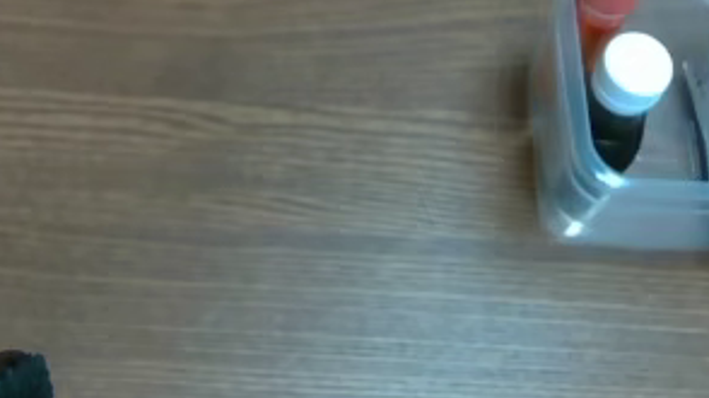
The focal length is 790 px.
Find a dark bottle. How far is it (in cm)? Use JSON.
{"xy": [635, 71], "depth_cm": 32.0}
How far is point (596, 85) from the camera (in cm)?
32.8
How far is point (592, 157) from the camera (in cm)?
31.5
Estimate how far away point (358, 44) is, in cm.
44.3
